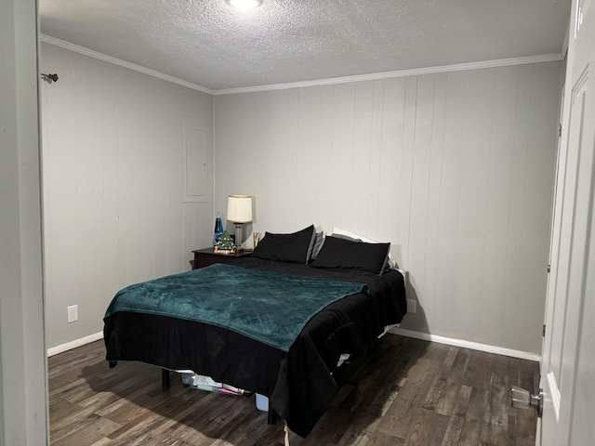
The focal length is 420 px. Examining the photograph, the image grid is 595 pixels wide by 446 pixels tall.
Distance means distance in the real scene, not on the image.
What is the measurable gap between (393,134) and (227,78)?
5.85 feet

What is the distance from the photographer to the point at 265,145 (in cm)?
469

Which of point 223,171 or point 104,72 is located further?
point 223,171

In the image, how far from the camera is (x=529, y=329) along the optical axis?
11.6ft

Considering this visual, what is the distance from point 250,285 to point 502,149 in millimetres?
2391

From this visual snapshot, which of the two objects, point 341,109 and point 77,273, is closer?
point 77,273

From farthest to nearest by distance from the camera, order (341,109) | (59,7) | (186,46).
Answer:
(341,109) > (186,46) > (59,7)

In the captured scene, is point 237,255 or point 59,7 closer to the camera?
point 59,7

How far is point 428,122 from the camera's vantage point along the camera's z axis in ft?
12.6

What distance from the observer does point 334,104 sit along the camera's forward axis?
4266 mm

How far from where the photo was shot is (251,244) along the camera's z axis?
16.0 ft

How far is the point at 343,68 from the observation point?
3.86 metres

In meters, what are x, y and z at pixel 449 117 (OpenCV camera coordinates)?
(1.35, -0.94, 3.76)

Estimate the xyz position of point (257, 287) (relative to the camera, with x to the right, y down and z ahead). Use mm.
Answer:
(-286, 468, 3061)

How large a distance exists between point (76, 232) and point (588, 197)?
3691mm

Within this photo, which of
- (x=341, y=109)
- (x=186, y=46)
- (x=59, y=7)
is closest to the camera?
(x=59, y=7)

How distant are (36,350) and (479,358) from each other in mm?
3662

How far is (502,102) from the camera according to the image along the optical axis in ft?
11.6

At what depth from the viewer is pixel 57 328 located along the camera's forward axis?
342 centimetres

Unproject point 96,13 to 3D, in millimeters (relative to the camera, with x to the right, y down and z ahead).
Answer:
(-1307, -1361, 2742)

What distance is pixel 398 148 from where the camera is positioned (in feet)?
13.1

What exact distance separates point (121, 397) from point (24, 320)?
8.54ft

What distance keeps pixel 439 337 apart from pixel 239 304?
2.19 meters
